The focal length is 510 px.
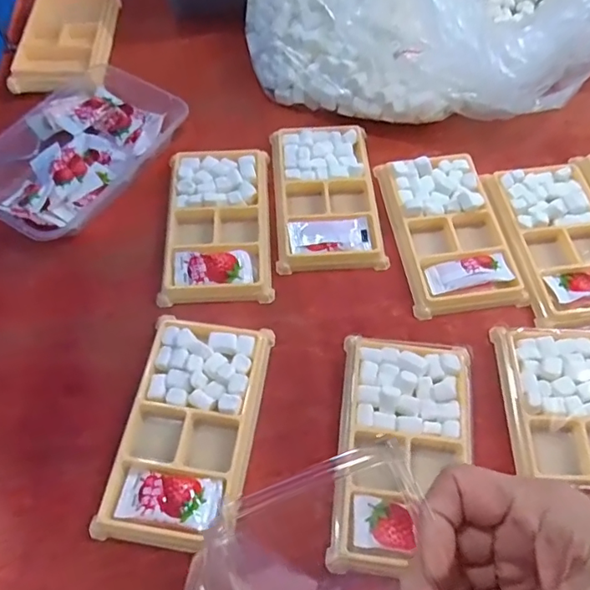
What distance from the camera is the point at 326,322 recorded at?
349 millimetres

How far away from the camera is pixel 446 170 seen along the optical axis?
15.91 inches

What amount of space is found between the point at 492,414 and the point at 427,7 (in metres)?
0.308

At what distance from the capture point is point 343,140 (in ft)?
1.375

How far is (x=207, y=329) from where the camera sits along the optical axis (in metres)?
0.338

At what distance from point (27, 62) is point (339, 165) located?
298mm

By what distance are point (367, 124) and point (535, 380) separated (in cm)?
25.0

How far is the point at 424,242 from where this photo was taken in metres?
0.386

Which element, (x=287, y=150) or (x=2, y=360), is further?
(x=287, y=150)

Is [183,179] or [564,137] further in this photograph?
[564,137]

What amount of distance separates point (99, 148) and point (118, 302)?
140 mm

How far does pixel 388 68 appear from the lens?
419 mm

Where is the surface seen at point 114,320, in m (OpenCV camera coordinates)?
(-0.125, 0.018, 0.355)

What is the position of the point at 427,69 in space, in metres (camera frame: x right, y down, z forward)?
(0.103, -0.175, 0.397)

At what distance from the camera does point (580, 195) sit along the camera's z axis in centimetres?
38.8

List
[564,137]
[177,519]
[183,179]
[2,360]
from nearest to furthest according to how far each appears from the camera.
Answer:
1. [177,519]
2. [2,360]
3. [183,179]
4. [564,137]

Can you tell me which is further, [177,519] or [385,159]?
[385,159]

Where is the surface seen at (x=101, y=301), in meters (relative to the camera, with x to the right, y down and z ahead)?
(-0.137, 0.004, 0.362)

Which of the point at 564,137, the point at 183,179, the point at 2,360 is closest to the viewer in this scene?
the point at 2,360

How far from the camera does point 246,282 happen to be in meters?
0.359

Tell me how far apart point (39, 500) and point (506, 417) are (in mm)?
283

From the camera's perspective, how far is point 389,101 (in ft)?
1.351

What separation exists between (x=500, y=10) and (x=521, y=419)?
407 mm
